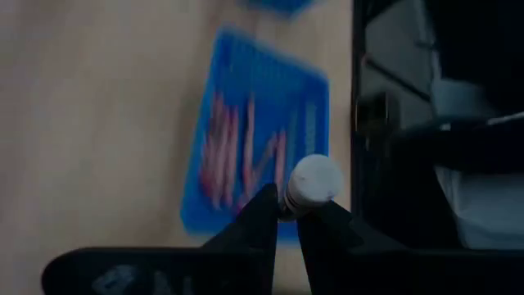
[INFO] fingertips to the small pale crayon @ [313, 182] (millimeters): 38
